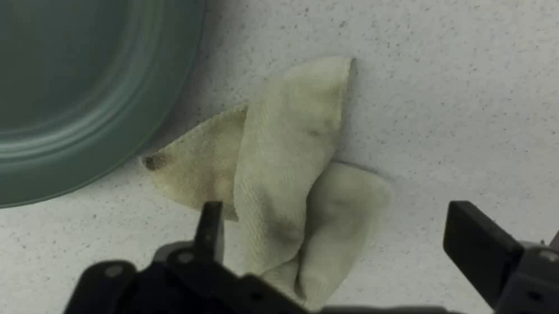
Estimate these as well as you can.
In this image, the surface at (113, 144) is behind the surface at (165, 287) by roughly 5 inches.
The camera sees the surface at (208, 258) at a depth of 4 inches.
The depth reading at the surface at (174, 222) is 12 inches.
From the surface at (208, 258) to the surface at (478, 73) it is 10 inches.
